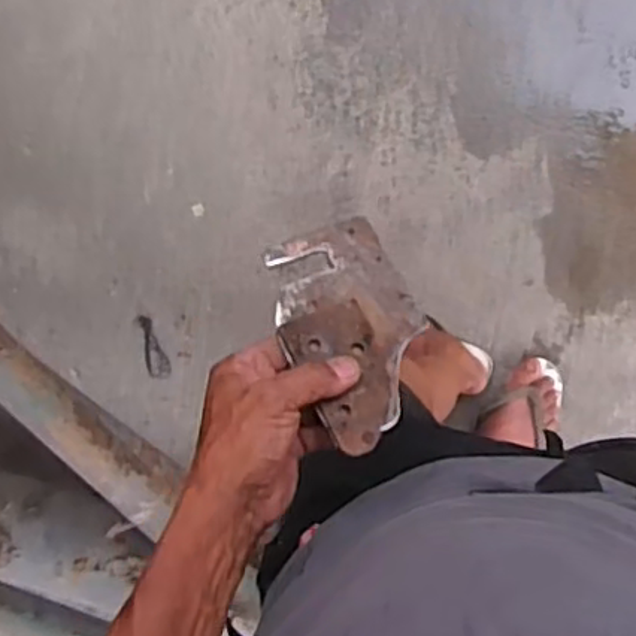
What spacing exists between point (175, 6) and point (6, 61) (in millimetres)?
311

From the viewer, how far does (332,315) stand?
22.53 inches

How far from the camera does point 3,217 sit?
1578mm

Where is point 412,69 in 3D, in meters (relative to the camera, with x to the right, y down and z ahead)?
(0.153, -0.399, 1.418)

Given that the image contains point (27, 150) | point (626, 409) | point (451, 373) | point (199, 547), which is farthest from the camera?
point (27, 150)

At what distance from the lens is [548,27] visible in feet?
4.50

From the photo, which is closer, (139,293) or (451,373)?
(451,373)

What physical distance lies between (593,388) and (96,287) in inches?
34.23

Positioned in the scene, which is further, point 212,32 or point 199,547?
point 212,32

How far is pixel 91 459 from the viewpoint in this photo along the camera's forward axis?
102.4 centimetres

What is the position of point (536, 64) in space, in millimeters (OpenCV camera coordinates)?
(344, -397, 1381)

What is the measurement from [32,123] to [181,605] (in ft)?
4.07

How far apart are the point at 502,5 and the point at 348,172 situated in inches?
13.95

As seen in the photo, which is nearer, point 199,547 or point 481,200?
point 199,547

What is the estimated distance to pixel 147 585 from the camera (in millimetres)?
479

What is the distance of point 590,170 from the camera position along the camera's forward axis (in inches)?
54.42

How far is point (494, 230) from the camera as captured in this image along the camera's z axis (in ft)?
4.63

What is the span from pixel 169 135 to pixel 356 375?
1.08m

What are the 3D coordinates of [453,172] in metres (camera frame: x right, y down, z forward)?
(0.217, -0.234, 1.415)

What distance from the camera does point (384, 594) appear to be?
379 mm

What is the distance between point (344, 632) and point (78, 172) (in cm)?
131.2

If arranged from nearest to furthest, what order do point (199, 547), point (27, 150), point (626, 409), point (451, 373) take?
point (199, 547)
point (451, 373)
point (626, 409)
point (27, 150)

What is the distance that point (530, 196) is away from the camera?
140.0cm
